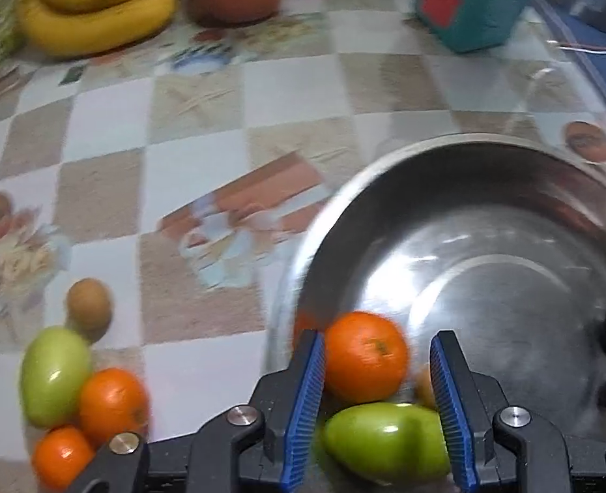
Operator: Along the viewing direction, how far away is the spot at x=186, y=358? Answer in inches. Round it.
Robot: About 7 inches
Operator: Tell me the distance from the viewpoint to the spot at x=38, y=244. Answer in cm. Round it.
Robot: About 22 centimeters
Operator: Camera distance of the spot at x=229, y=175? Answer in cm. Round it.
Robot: About 23 centimeters
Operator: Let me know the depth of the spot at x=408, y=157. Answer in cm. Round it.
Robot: About 19 centimeters
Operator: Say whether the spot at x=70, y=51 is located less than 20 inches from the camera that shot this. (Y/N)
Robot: Y
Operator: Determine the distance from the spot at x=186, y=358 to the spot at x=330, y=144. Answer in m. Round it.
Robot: About 0.15 meters
